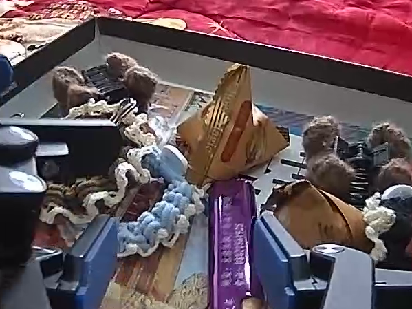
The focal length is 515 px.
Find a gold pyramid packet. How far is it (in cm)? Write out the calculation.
Pixel: (232, 130)
Opposite edges: (185, 150), (259, 111)
Span in the image = sqrt((259 - 185)**2 + (150 - 111)**2) = 84 px
Real span ~ 3.8 cm
Depth = focal length * real span / span in the image = 515 * 3.8 / 84 = 23.3 cm
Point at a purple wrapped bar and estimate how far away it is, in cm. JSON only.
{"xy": [232, 254], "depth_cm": 19.7}
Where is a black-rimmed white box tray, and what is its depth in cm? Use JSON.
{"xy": [328, 71], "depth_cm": 28.6}
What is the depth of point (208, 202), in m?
0.228
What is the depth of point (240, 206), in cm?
21.9
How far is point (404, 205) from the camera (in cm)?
18.4
